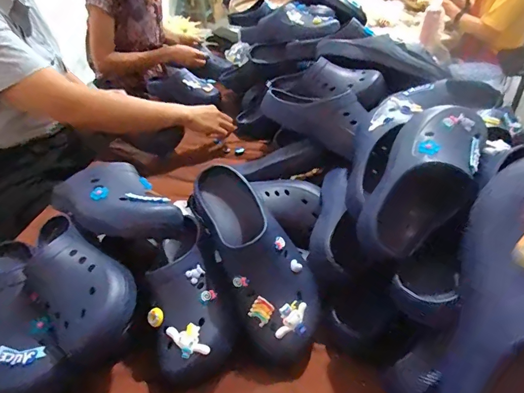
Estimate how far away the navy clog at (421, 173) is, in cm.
54.0
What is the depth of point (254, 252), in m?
0.532
